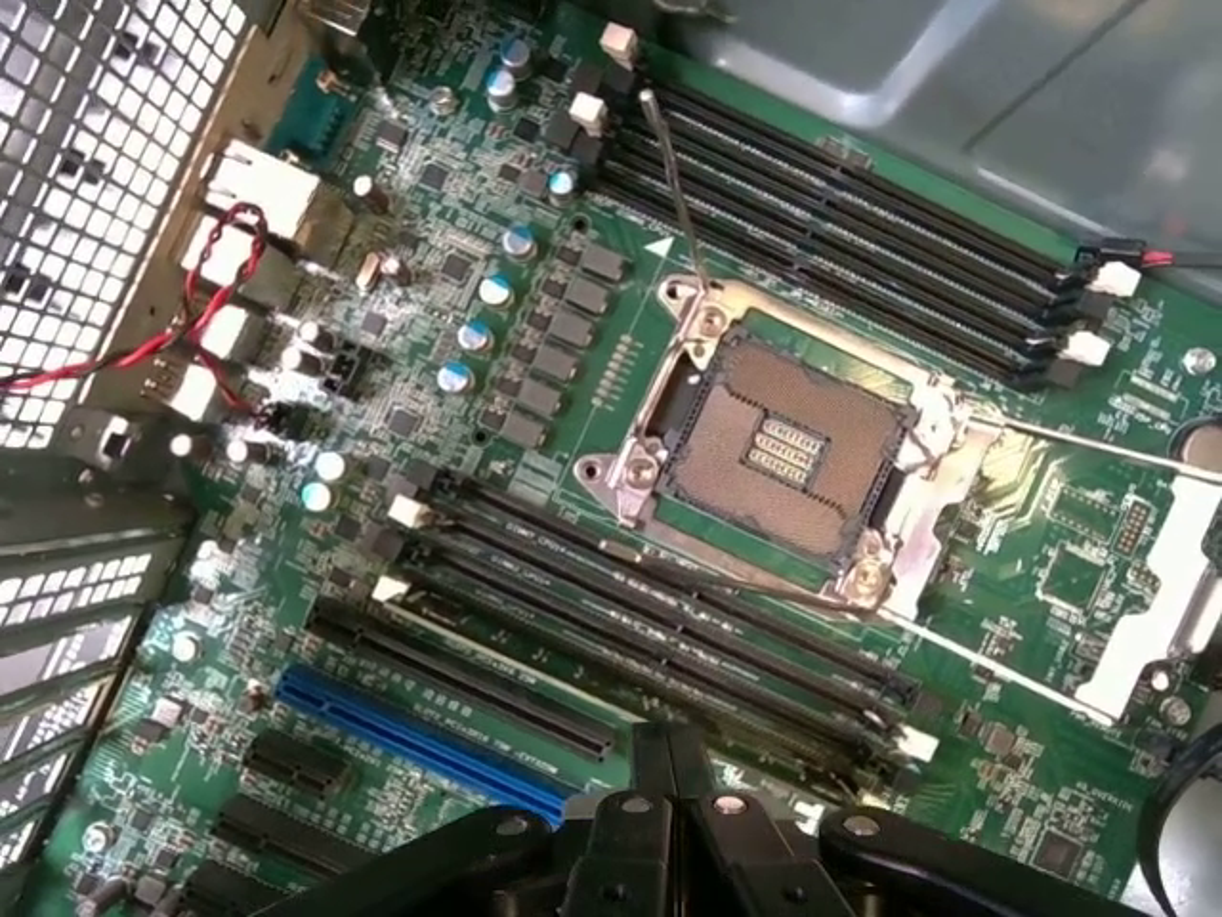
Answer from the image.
[request] From this photo, how wide is the square metal-framed CPU socket? I need it in centimetres. Number only.
[reply] 5.9
